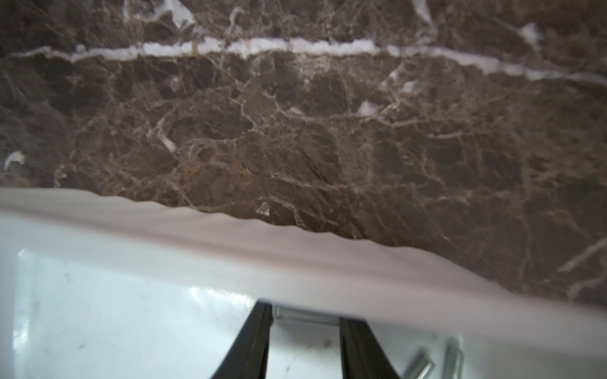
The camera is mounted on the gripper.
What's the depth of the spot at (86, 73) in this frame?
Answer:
around 0.101 m
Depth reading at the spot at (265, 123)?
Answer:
around 0.098 m
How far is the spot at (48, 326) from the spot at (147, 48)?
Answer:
around 0.140 m
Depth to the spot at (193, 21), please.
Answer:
around 0.097 m
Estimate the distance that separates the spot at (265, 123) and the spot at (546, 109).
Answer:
around 0.120 m
